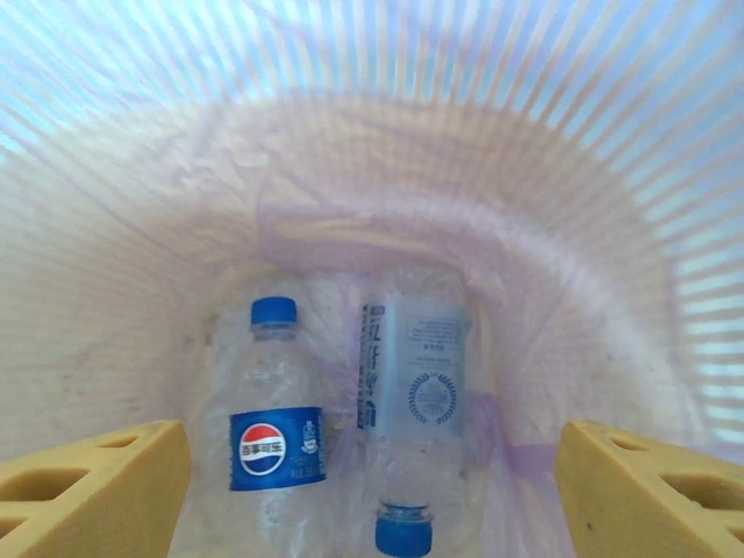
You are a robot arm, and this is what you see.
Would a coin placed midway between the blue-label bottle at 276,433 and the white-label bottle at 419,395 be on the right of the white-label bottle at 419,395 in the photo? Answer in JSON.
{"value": "no"}
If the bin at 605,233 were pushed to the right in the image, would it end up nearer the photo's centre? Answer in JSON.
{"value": "no"}
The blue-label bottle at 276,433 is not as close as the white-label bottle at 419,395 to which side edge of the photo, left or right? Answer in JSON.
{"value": "right"}
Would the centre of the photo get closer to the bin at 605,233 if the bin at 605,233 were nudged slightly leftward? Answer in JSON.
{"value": "yes"}
